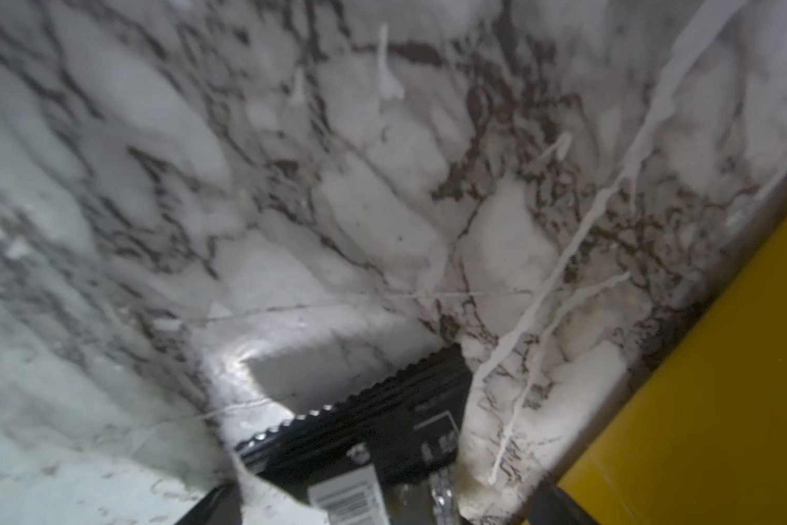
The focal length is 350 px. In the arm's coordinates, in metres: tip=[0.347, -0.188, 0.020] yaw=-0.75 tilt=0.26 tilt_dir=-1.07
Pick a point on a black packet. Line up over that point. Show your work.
Black packet: at (356, 437)
Spot straight below the gripper: (381, 503)
Gap right in the picture: about -0.007 m
Gap up in the picture: about 0.031 m
Picture right, in the arm's axes = (cos(yaw), sin(yaw)) = (cos(-0.75), sin(-0.75)) = (0.732, -0.682)
Picture up, in the arm's axes = (-sin(yaw), cos(yaw)) = (0.682, 0.732)
Move = gap right * picture right + gap up * picture up = -0.007 * (0.732, -0.682) + 0.031 * (0.682, 0.732) = (0.016, 0.027) m
Goal = tip + move = (0.347, -0.188) + (0.016, 0.027) = (0.363, -0.161) m
Distance to move = sqrt(0.016^2 + 0.027^2) = 0.031 m
Lined up before moving (within 0.02 m)? 0.031 >= 0.02, so no
